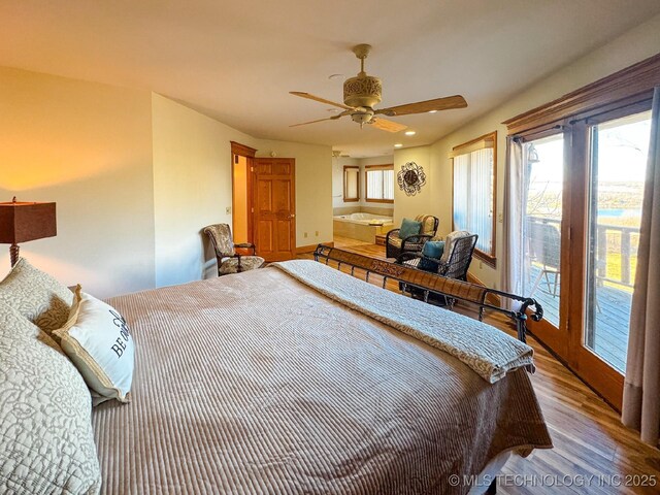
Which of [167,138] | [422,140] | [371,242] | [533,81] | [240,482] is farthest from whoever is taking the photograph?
[371,242]

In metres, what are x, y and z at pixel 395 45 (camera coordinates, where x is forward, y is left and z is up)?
(2.48, -0.44, 1.36)

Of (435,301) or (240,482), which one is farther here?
(435,301)

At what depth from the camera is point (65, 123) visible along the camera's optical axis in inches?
127

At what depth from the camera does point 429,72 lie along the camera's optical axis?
10.1ft

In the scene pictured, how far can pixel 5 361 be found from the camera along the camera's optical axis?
82cm

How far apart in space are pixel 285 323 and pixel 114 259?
257cm

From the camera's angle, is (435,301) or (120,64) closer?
(120,64)

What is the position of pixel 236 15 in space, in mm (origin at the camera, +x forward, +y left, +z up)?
(2080, 528, 1309)

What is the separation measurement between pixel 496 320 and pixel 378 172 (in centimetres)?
793

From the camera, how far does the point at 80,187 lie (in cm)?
334

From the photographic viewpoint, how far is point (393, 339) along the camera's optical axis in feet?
5.20

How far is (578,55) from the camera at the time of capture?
8.66 ft

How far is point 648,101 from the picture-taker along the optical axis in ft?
6.90

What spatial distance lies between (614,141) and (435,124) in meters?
3.24

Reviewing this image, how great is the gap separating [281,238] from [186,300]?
513 cm

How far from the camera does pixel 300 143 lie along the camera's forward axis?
25.0 feet

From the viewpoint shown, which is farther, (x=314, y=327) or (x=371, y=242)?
(x=371, y=242)

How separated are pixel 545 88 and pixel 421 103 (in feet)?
4.81

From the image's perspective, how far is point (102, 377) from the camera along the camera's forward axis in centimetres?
112

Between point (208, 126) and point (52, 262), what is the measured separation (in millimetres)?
2618

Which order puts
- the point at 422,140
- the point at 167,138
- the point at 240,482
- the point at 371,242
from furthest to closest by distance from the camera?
the point at 371,242 → the point at 422,140 → the point at 167,138 → the point at 240,482

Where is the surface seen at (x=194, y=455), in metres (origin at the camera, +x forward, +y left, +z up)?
(0.92, 0.34, -0.52)
